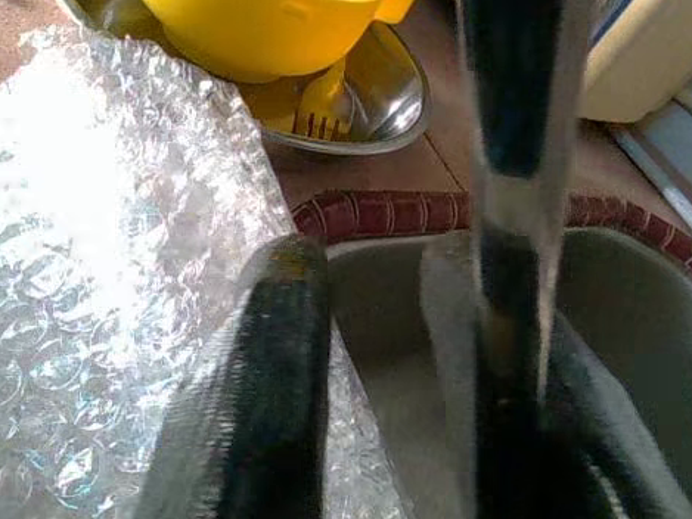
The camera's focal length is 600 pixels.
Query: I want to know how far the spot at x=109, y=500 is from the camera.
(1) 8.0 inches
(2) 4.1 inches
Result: 2
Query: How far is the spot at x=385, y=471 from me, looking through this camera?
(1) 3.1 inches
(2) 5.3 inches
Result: 2
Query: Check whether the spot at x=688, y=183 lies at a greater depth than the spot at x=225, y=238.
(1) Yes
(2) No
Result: 1
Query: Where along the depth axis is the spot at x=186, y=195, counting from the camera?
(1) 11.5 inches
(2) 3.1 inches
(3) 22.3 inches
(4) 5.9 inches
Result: 4
